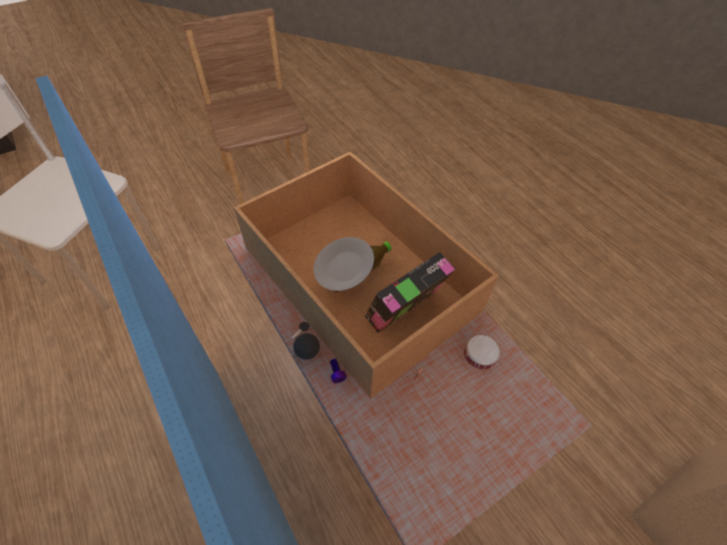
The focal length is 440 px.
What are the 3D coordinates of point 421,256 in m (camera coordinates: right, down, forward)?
(0.172, -0.047, 1.320)

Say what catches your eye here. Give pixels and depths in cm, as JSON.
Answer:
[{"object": "box", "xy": [408, 292], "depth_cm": 106.4}, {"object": "can", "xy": [482, 351], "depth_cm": 111.3}, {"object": "ball", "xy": [306, 346], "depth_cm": 108.1}, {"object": "bolt", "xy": [337, 372], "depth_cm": 106.8}]

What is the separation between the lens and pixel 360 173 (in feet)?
4.474

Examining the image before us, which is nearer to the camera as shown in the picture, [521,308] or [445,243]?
[445,243]

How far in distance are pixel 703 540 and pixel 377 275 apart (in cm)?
126.6

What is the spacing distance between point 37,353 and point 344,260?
1585mm

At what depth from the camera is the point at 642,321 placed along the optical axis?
2090 millimetres

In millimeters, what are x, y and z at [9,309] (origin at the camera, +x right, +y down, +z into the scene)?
(-1638, 170, 2054)

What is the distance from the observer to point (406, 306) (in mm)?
1105

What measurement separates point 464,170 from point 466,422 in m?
1.974

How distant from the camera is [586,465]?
66.74 inches

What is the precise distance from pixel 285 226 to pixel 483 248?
1.293m

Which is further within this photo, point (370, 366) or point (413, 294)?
point (413, 294)

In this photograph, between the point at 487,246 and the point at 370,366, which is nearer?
the point at 370,366

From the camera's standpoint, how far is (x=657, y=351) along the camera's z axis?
199.4 centimetres

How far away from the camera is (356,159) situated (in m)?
1.343

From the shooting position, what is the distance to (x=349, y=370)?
1.093 m

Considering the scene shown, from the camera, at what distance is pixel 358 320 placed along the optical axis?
47.17 inches
